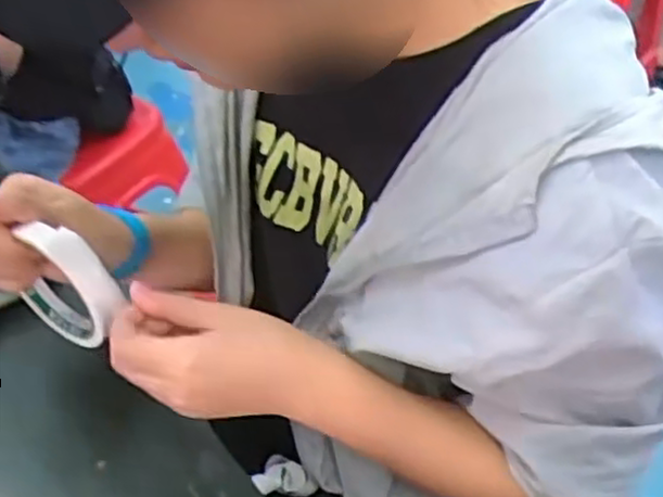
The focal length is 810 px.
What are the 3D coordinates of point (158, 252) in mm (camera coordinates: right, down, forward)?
(-127, 3, 595)

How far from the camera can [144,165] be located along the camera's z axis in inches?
50.18

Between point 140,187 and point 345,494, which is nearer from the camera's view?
point 345,494

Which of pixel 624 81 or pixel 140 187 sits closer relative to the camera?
pixel 624 81

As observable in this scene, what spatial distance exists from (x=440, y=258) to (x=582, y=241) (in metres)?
0.08

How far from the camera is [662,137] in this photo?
434 mm

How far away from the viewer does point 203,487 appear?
1.664 feet

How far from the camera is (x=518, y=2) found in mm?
442

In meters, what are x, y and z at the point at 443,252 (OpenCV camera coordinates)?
(0.061, 0.002, 0.437)

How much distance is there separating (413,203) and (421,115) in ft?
0.23

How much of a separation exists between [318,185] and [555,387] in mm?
221

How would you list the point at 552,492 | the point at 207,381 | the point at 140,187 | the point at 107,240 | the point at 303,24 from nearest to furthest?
the point at 303,24
the point at 207,381
the point at 552,492
the point at 107,240
the point at 140,187

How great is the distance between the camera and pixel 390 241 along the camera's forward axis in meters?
0.46

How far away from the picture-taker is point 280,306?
62.0 cm

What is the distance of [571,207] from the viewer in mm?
403

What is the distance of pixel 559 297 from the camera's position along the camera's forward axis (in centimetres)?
40.8

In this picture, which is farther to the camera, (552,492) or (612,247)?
(552,492)

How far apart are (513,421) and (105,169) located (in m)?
0.93

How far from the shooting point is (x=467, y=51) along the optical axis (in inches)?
17.96

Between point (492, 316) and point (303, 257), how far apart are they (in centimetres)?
21.2

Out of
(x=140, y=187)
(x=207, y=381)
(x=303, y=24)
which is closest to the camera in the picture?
(x=303, y=24)

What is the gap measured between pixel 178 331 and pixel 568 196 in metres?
0.24

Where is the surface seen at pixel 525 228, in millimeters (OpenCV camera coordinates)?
(100, -10, 411)
